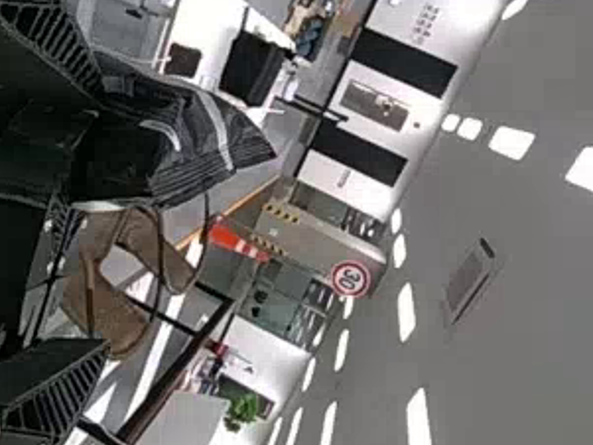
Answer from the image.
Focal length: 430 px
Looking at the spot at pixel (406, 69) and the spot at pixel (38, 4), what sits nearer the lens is the spot at pixel (38, 4).
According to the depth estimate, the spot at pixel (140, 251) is 6.5 ft from the camera.
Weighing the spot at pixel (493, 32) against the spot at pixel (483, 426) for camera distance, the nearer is the spot at pixel (483, 426).
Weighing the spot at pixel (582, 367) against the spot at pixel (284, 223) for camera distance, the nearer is the spot at pixel (582, 367).
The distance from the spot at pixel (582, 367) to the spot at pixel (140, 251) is 7.7 ft.
